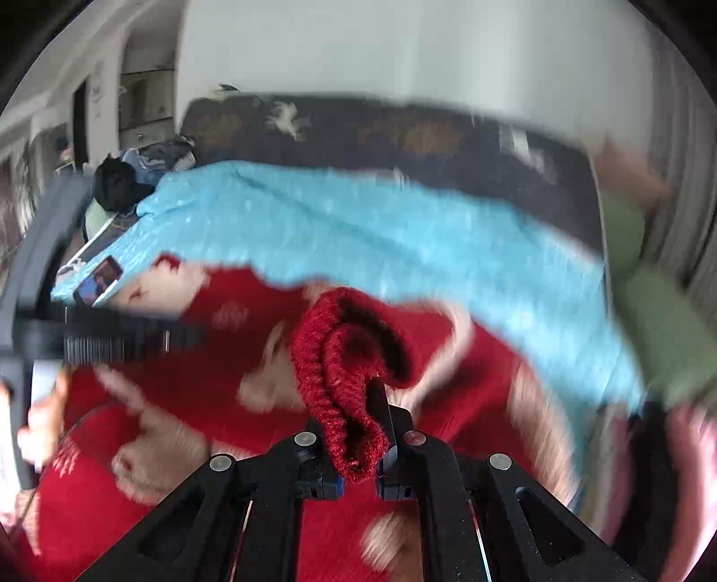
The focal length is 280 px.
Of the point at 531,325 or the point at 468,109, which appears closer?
the point at 531,325

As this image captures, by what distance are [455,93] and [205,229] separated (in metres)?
1.110

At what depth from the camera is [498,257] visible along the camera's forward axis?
66.8cm

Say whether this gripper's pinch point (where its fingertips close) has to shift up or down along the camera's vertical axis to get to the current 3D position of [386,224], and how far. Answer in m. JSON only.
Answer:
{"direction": "up", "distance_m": 0.266}

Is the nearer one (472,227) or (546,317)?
(546,317)

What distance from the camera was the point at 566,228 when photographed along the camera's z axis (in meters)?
0.718

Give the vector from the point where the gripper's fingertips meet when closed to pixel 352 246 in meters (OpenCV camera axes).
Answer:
(-0.024, -0.199, 0.519)

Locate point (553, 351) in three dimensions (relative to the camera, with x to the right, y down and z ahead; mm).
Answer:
(338, 66, 397)

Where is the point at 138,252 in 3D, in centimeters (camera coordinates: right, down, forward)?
(-66.5, -18.3, 60.8)

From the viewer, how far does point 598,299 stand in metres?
0.627

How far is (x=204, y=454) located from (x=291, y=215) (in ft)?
2.236

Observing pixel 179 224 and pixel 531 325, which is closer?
pixel 531 325

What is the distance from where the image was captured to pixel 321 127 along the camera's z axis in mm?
915

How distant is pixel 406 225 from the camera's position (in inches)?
26.97

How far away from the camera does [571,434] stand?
0.272m

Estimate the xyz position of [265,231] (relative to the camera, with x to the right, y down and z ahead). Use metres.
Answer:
(-0.259, -0.224, 0.691)

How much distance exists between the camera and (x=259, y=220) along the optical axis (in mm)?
716

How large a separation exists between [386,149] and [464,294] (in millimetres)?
688

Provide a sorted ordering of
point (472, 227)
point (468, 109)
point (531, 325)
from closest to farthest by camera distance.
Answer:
point (531, 325) < point (472, 227) < point (468, 109)

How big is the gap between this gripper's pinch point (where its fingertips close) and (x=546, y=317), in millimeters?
522

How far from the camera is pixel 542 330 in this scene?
0.434 meters

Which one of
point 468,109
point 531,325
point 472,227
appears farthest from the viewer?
point 468,109

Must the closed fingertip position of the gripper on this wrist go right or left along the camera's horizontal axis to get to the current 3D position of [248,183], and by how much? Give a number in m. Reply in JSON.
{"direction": "left", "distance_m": 0.394}

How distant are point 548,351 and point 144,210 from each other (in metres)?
1.322

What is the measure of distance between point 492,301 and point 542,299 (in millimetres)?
232

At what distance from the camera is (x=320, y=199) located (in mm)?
730

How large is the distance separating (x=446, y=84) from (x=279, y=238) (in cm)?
98.1
